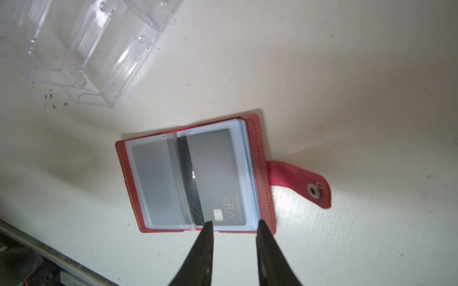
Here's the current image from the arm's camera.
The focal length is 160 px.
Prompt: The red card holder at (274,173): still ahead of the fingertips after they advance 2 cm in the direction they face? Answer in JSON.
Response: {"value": true}

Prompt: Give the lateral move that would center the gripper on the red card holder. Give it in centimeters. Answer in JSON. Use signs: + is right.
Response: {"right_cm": 3.5}

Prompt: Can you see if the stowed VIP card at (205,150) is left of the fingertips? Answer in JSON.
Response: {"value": true}

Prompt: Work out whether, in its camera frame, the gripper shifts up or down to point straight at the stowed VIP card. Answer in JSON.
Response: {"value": "up"}

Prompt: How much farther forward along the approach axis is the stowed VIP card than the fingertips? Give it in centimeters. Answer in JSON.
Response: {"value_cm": 6.6}

